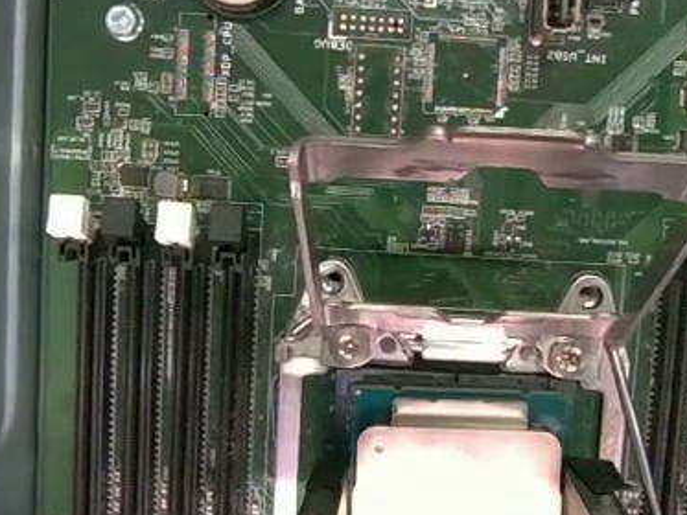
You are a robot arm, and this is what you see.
Along the viewing direction, how far away is pixel (32, 348)? A rough figure will do. Don't use digits. -> seventeen centimetres
Can you tell how far pixel (332, 455) is from the camera? A rough figure will do. Don't use digits. -> sixteen centimetres
Need depth of pixel (199, 125) from the camera. A rough figure will do. Don't use digits. -> sixteen centimetres
depth from camera for the motherboard at (435, 13)
A rough figure will do. Don't use digits. -> fifteen centimetres
Judging from the image, how far is pixel (100, 127) from the motherboard at (435, 13)? A rough figure will do. Don't use digits. -> eight centimetres
